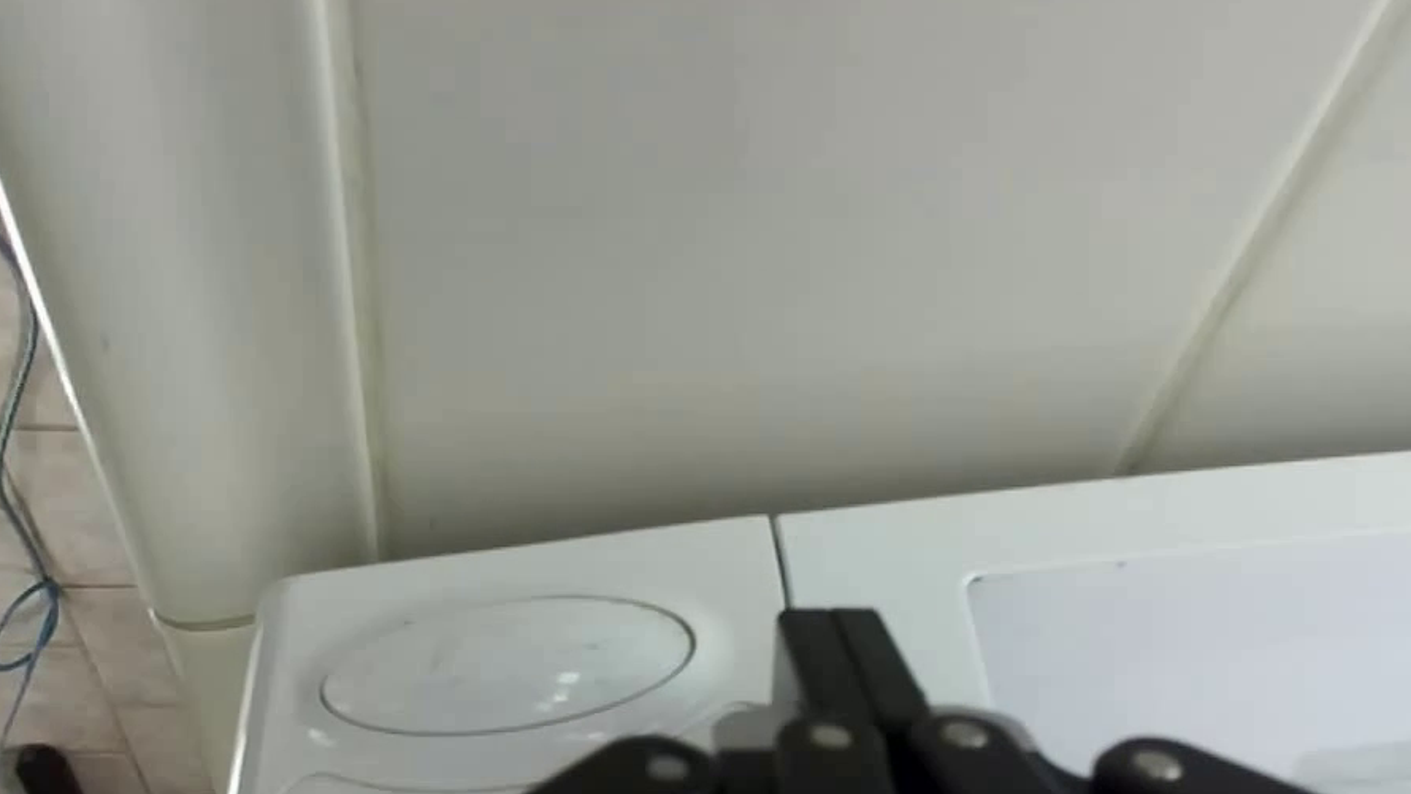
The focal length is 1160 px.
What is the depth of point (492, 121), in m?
0.17
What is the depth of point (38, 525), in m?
1.55
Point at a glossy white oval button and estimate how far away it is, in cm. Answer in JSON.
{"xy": [512, 666], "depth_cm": 19.7}
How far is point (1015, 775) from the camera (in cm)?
12.0
